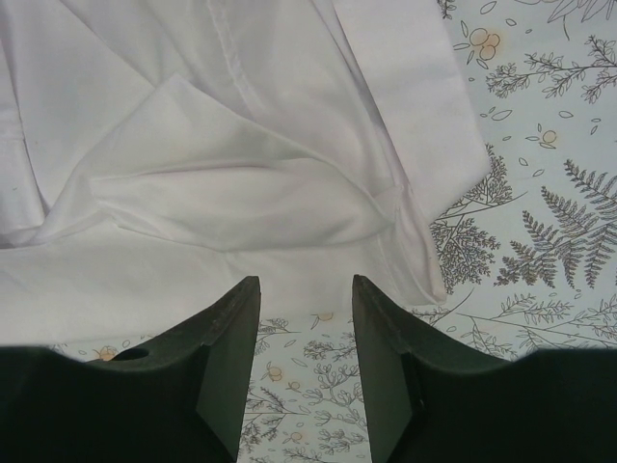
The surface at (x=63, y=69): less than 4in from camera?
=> No.
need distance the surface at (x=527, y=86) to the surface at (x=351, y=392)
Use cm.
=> Approximately 24.3cm.
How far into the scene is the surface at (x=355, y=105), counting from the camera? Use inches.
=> About 8.7in.
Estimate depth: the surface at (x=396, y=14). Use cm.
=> It's about 20.3cm away.
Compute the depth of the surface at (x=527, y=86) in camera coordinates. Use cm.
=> Maybe 21.2cm.
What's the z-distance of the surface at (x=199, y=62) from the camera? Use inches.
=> It's roughly 8.6in from the lens.
